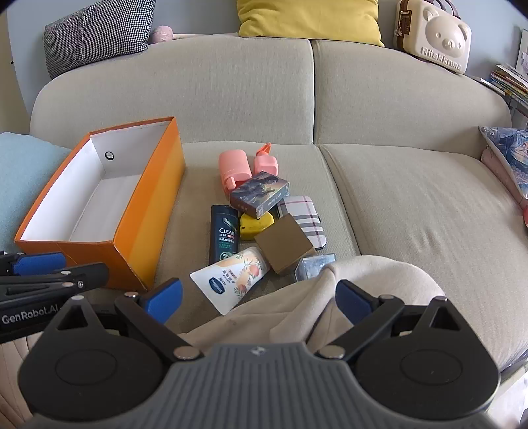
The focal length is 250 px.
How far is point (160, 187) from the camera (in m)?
0.349
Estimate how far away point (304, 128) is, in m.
0.529
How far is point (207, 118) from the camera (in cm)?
51.8
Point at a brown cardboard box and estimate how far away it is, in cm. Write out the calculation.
Position in the image: (283, 243)
Edges: (266, 259), (303, 232)
Apparent span = √((303 - 266)² + (259 - 232)²) = 46 px
Actual span ≈ 5.7 cm
Distance from the camera = focal length × actual span / apparent span = 250 × 5.7 / 46 = 31.0 cm
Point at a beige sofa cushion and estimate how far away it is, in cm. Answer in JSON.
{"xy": [375, 94], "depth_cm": 47.3}
